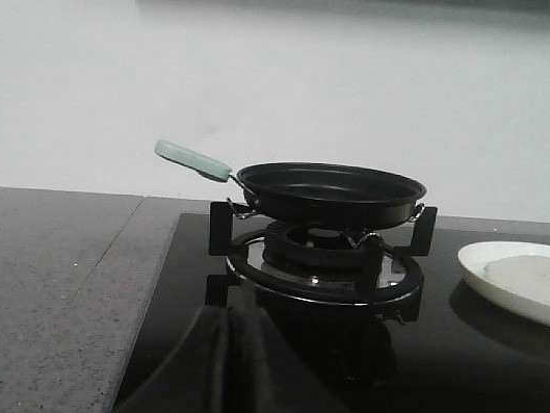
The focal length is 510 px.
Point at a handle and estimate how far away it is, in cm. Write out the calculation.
Location: (211, 169)
Edge pixels: (155, 146), (229, 176)
Apparent size = √((229 - 155)² + (176 - 146)²) = 80 px
Real size ≈ 6.1 cm
Depth = focal length × real size / apparent size = 510 × 6.1 / 80 = 38.9 cm
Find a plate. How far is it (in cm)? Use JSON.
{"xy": [475, 255], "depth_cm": 48.4}
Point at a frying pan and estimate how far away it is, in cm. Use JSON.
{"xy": [292, 200], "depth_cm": 39.9}
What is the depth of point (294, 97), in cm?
70.4
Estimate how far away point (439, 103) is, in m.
0.708
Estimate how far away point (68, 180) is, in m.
0.733
